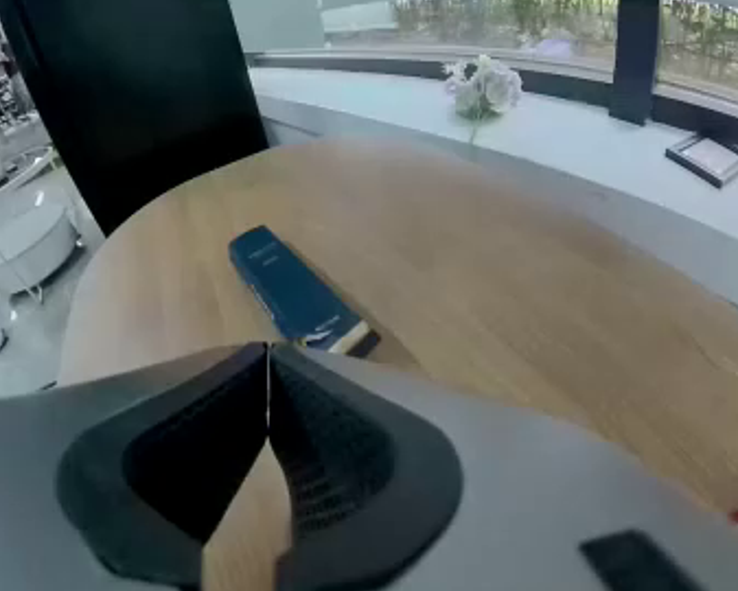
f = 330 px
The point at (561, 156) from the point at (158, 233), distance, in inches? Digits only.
24.0
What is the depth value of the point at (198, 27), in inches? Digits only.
15.1
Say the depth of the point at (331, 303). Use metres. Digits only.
0.240
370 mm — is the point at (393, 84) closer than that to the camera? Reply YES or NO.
NO
